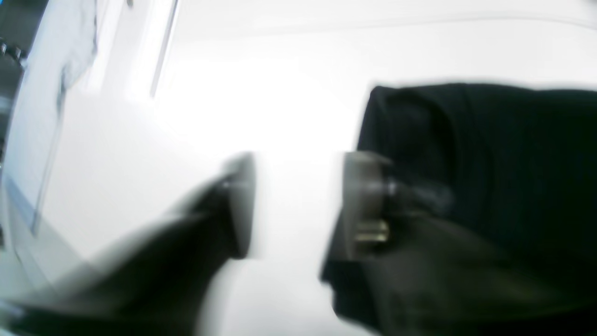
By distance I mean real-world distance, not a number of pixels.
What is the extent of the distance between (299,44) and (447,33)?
12.8 cm

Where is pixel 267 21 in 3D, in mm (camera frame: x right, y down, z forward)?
(-38, -156, 263)

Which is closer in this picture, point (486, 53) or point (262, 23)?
point (486, 53)

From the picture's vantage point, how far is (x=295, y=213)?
25.6 cm

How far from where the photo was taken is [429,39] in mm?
190

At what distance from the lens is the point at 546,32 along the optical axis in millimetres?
157

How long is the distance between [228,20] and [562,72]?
1.001ft

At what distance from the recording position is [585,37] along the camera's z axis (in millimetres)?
149

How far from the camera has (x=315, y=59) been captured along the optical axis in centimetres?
23.7

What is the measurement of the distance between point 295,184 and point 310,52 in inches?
5.01

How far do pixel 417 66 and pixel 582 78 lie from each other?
0.097 meters

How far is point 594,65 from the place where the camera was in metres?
0.147

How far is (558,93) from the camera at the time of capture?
0.520 ft

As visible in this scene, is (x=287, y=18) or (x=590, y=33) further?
(x=287, y=18)

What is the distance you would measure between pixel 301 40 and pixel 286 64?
26 millimetres

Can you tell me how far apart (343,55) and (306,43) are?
0.042m

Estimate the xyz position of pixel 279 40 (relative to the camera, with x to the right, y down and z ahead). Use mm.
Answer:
(-24, -132, 257)

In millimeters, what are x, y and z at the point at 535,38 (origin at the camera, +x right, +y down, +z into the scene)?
(149, -85, 160)

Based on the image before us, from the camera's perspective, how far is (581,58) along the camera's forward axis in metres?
0.150

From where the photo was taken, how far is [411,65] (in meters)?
0.196
